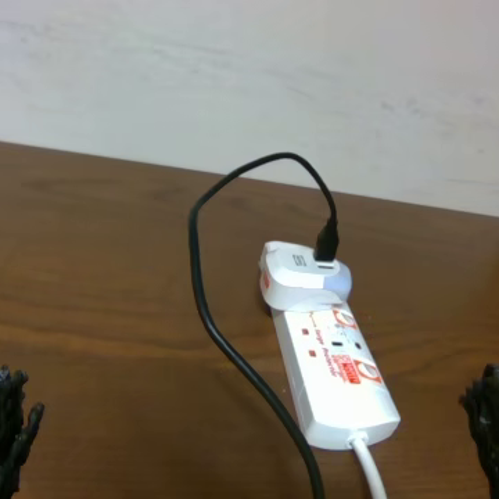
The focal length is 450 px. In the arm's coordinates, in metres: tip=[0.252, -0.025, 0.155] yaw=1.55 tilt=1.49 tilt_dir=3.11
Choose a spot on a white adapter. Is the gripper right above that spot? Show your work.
White adapter: at (300, 272)
Where the gripper would land: below the picture
Gap right in the picture ≈ 0.064 m
Gap up in the picture ≈ 0.231 m
Picture right, in the arm's axes = (cos(yaw), sin(yaw)) = (cos(1.55), sin(1.55)) = (0.021, 1.000)
Picture up, in the arm's axes = (-sin(yaw), cos(yaw)) = (-1.000, 0.021)
Move = gap right * picture right + gap up * picture up = 0.064 * (0.021, 1.000) + 0.231 * (-1.000, 0.021) = (-0.230, 0.069) m
Target = tip + move = (0.252, -0.025) + (-0.230, 0.069) = (0.022, 0.044) m
Length of the move = sqrt((-0.230)^2 + 0.069^2) = 0.240 m
Lined up (within 0.02 m)? 0.240 >= 0.02, so no
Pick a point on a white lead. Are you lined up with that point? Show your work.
White lead: at (368, 469)
Where the gripper would land: below the picture
Gap right in the picture ≈ 0.095 m
Gap up in the picture ≈ 0.090 m
Picture right, in the arm's axes = (cos(yaw), sin(yaw)) = (cos(1.55), sin(1.55)) = (0.021, 1.000)
Picture up, in the arm's axes = (-sin(yaw), cos(yaw)) = (-1.000, 0.021)
Move = gap right * picture right + gap up * picture up = 0.095 * (0.021, 1.000) + 0.090 * (-1.000, 0.021) = (-0.088, 0.097) m
Target = tip + move = (0.252, -0.025) + (-0.088, 0.097) = (0.164, 0.072) m
Length of the move = sqrt((-0.088)^2 + 0.097^2) = 0.131 m
Lined up (within 0.02 m)? 0.131 >= 0.02, so no
